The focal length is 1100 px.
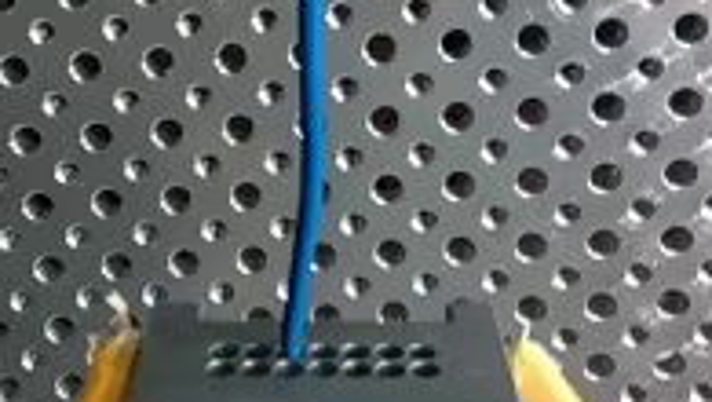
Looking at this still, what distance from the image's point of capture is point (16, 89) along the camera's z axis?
0.30 meters

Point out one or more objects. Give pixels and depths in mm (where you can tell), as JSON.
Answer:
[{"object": "blue cable", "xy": [315, 27]}, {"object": "grey connector", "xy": [323, 385], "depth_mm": 115}]

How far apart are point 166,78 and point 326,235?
64 millimetres

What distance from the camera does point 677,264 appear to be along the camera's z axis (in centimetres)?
31.8

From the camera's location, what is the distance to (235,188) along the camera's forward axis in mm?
310

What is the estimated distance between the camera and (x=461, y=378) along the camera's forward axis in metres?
0.12

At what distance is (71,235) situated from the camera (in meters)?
0.32

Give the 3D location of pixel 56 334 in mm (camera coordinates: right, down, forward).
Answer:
(-91, 41, 330)

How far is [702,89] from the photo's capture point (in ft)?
0.98

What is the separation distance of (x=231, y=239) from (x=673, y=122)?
126mm

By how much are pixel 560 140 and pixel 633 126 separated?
0.02 meters

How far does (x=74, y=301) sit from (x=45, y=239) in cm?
2.1

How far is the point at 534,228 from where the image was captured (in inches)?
12.34

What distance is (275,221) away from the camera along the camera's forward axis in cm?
31.5

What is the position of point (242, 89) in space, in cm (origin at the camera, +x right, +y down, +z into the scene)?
(-3.1, -3.0, 29.8)
